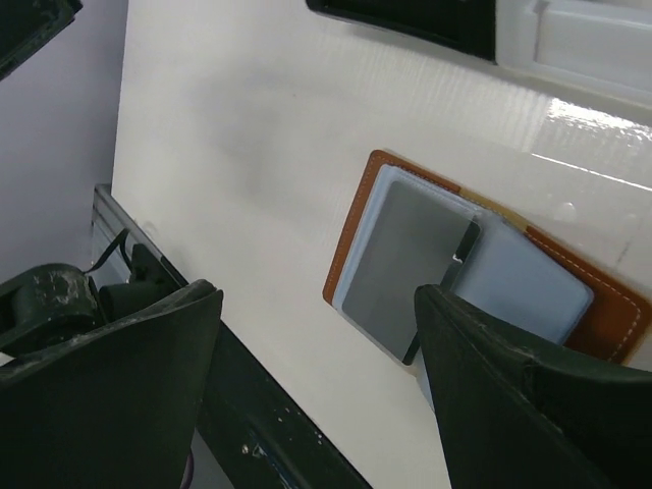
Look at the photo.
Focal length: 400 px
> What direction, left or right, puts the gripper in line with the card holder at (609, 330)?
I'd say right.
